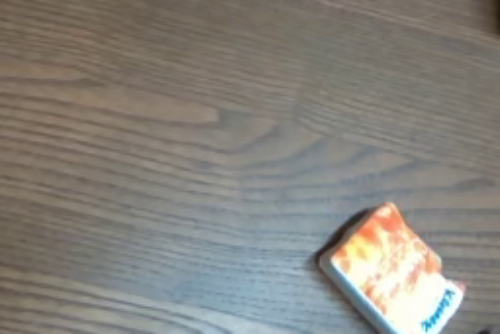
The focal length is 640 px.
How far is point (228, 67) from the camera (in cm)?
40.2
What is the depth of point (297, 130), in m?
0.402
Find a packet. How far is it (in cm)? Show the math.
Pixel: (383, 268)
Endpoints: (352, 230), (441, 332)
Apparent size = sqrt((441 - 352)**2 + (332 - 230)**2) = 135 px
Physical size ~ 7.8 cm
Depth = focal length * physical size / apparent size = 640 * 7.8 / 135 = 37.0 cm
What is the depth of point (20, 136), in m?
0.377
